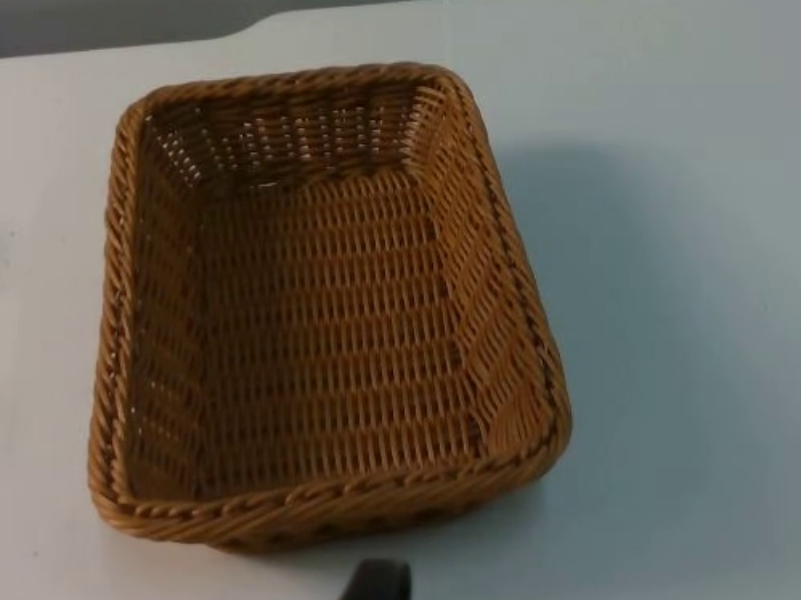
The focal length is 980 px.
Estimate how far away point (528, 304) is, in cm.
44.9
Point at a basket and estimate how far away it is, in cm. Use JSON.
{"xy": [329, 360], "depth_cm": 50.8}
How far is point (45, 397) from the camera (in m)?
0.51
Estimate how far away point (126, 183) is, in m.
0.51
